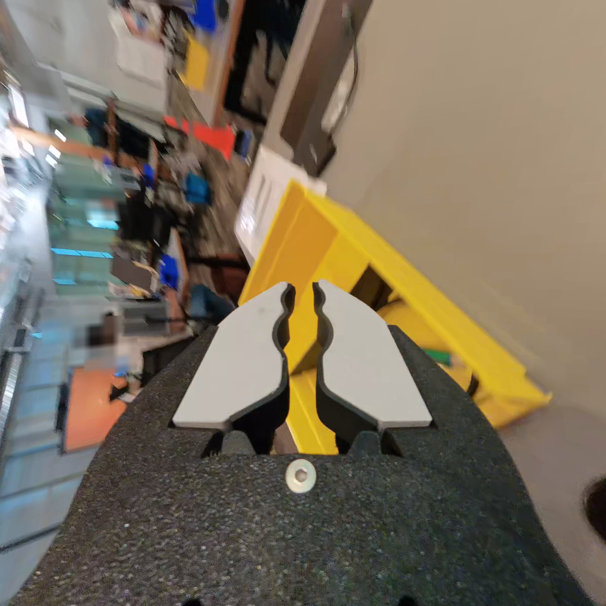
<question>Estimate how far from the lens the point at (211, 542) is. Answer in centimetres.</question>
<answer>It's roughly 4.2 centimetres from the lens.</answer>
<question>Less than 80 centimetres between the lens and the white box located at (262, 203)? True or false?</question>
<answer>True.</answer>
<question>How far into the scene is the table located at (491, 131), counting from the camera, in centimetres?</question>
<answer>I'd say 22.4 centimetres.</answer>
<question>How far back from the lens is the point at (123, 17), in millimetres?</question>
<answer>I'd say 2613 millimetres.</answer>
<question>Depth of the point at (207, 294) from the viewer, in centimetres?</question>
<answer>I'd estimate 243.0 centimetres.</answer>
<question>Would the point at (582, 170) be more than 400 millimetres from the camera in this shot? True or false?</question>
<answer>False.</answer>
